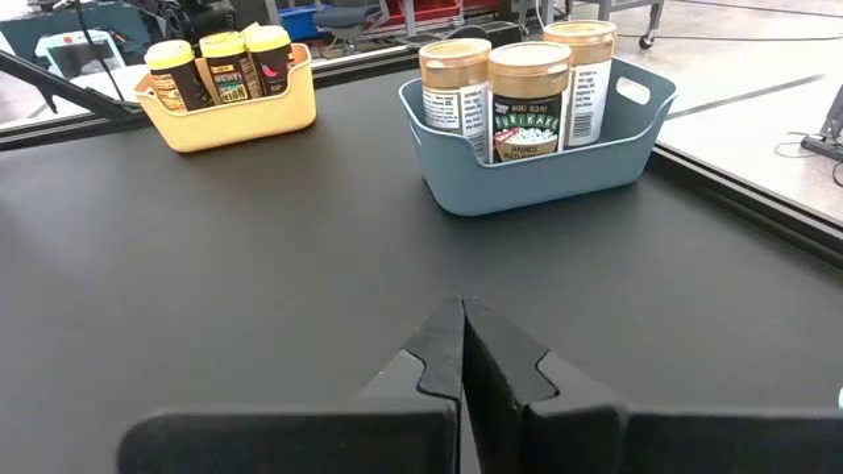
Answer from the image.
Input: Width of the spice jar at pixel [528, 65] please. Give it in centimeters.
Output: 5.4
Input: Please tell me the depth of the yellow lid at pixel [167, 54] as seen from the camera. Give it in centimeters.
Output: 46.4
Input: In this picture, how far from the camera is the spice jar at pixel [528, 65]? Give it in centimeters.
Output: 28.5
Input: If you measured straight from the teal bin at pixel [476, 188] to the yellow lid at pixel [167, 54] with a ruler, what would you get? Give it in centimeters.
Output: 38.8
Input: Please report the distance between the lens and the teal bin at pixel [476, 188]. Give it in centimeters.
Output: 31.9
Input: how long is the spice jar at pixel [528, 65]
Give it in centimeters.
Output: 8.3
